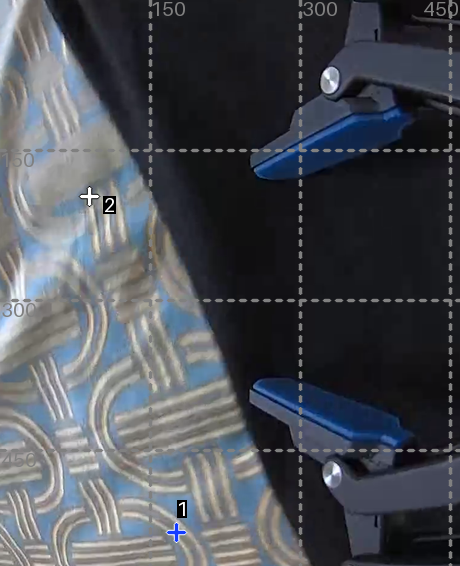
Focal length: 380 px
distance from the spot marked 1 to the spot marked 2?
0.145 m

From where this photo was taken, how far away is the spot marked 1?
0.129 m

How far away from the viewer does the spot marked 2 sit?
0.140 m

